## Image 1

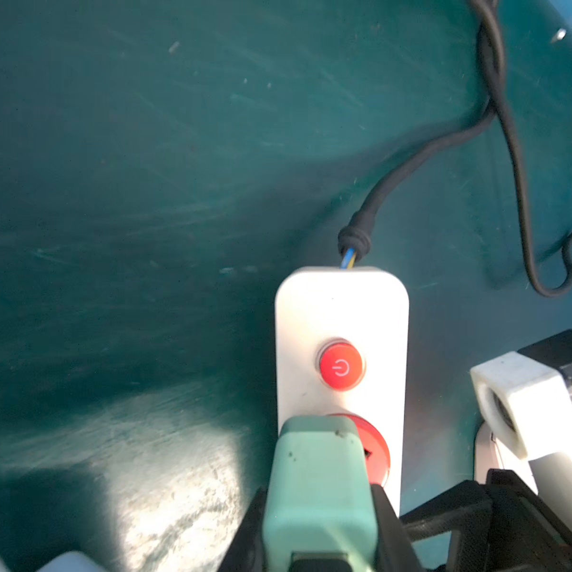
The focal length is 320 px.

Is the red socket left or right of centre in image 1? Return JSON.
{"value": "right"}
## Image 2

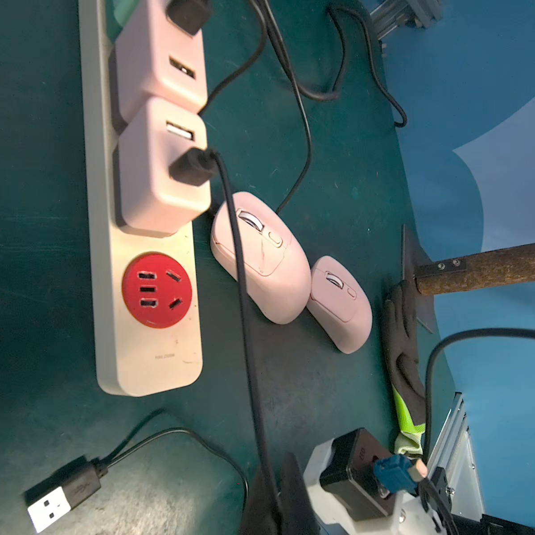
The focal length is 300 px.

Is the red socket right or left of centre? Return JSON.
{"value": "left"}
